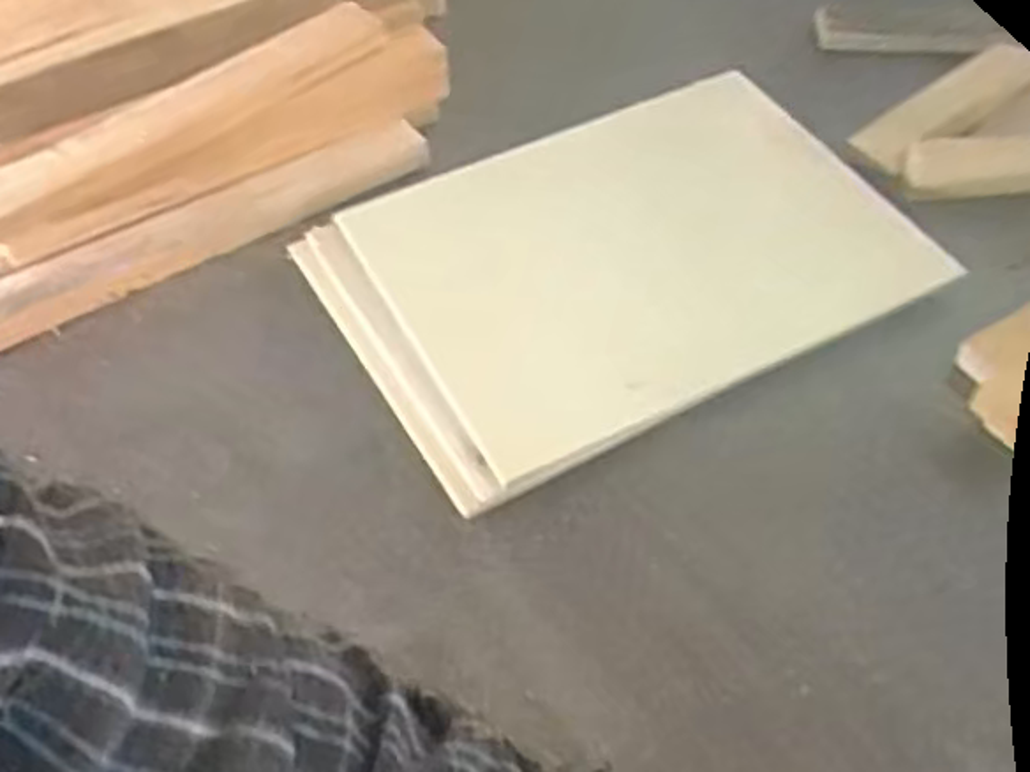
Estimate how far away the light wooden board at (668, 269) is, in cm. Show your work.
Opposite edges: (386, 405), (861, 175)
Physical span ≈ 31.7 cm
Span in pixels = sqrt((861 - 386)^2 + (405 - 175)^2) = 528 px
Focal length ≈ 1080 px
Distance = focal length * physical span / span in pixels = 1080 * 31.7 / 528 = 64.8 cm
